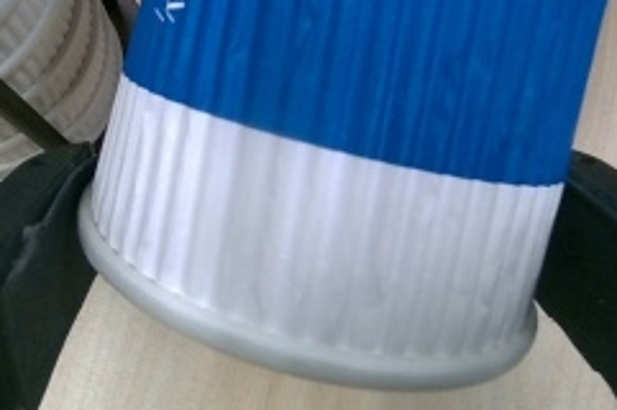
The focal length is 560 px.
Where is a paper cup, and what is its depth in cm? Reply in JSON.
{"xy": [321, 201], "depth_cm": 5.6}
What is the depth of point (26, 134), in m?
0.141
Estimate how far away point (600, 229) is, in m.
0.067
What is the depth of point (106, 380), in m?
0.176
